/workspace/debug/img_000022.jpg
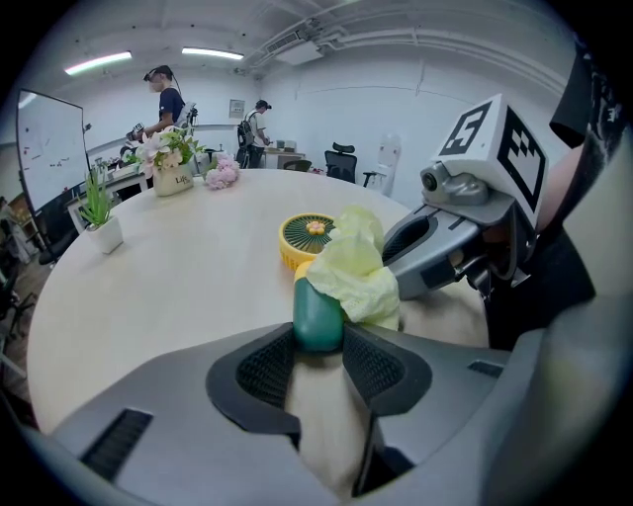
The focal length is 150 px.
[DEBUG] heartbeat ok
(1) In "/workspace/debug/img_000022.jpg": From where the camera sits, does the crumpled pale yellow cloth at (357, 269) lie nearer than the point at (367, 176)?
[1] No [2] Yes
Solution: 2
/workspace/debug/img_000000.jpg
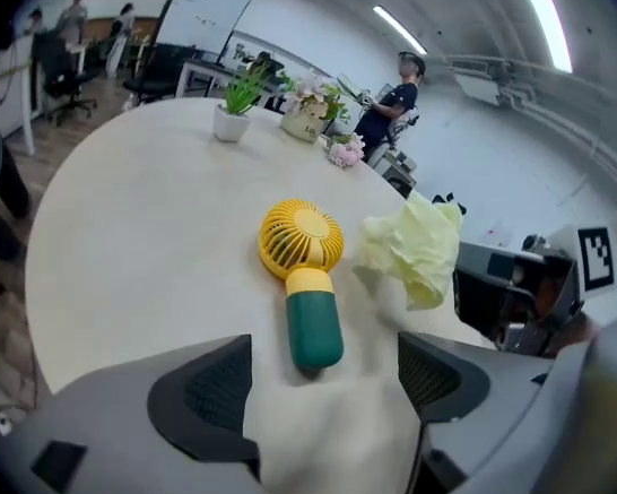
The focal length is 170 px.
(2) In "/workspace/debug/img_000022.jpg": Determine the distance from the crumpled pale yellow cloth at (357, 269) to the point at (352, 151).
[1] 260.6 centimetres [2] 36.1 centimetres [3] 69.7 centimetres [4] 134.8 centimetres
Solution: 1
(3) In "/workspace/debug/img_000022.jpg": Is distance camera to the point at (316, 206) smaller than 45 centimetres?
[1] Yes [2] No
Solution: 1
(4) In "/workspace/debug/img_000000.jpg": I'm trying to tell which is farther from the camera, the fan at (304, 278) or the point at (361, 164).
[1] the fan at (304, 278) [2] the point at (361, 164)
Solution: 2
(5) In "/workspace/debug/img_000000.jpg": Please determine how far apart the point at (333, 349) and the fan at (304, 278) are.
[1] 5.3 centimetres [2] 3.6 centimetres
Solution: 1
